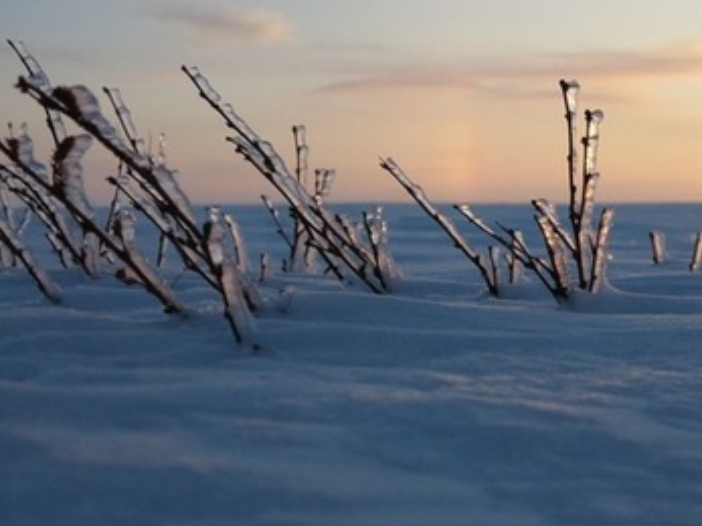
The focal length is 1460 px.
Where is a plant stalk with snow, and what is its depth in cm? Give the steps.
Pixel: (302, 201)
Edge pixels: (185, 67), (385, 292)
Size in pixels = √((385 − 185)² + (292 − 67)²) = 301 px
Physical size ≈ 21.6 cm
Depth = focal length × physical size ÷ size in pixels = 1460 × 21.6 ÷ 301 = 104.8 cm
